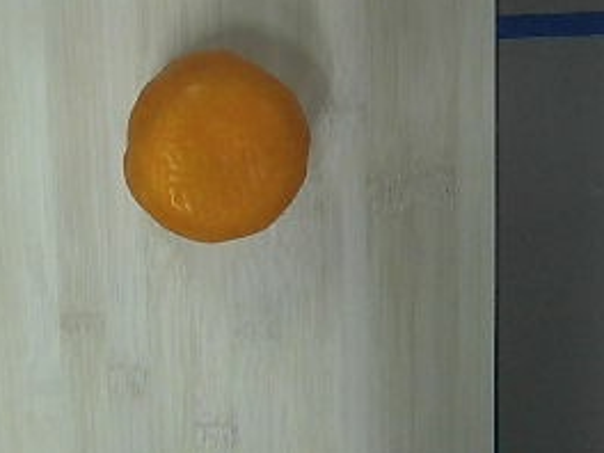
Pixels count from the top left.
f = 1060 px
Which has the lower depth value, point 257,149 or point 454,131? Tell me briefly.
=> Looks like point 257,149.
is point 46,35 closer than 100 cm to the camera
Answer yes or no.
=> yes
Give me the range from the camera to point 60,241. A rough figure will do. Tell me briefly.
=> Approximately 46 cm.
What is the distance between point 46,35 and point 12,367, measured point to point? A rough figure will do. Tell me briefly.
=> Estimated: 15 cm.
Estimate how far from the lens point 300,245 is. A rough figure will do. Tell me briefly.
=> 46 cm or so.
